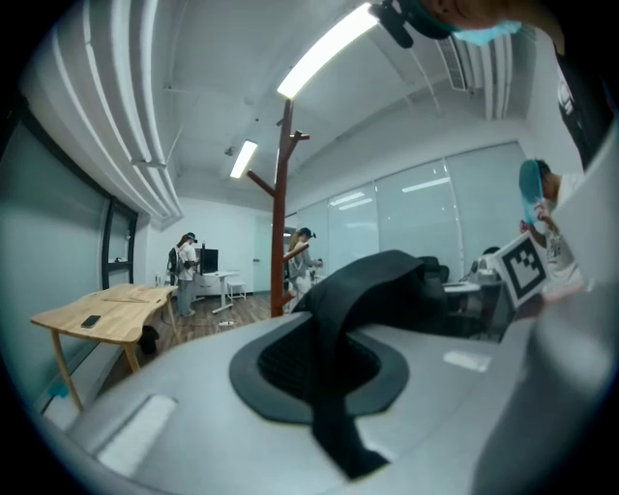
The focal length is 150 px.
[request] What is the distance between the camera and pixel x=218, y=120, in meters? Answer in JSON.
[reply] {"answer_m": 1.905}
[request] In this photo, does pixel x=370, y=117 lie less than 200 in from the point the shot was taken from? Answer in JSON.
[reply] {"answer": true}
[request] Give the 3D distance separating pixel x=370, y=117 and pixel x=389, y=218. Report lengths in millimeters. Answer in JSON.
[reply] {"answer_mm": 2100}
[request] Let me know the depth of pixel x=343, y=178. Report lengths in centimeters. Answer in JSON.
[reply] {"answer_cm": 293.7}
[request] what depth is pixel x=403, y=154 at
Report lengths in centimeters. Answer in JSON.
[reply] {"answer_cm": 194.4}
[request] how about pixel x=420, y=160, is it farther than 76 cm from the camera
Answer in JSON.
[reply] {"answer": true}
